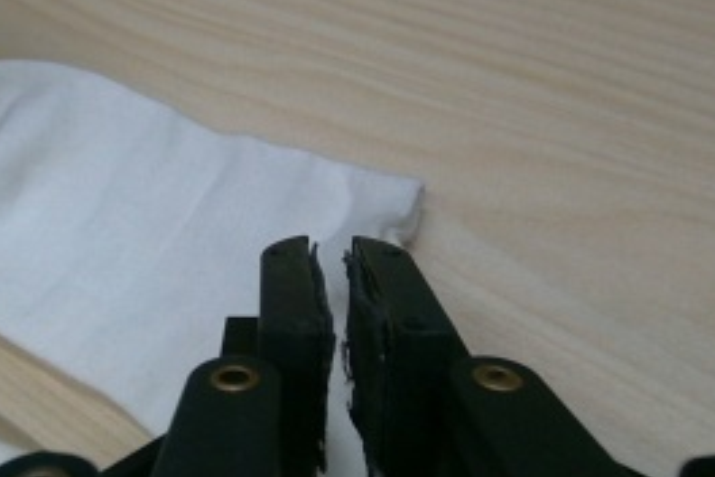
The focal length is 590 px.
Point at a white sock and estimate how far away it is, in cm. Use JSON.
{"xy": [82, 215], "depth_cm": 17.1}
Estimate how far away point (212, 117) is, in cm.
18.2
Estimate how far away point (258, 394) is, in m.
0.07
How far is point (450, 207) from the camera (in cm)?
15.5
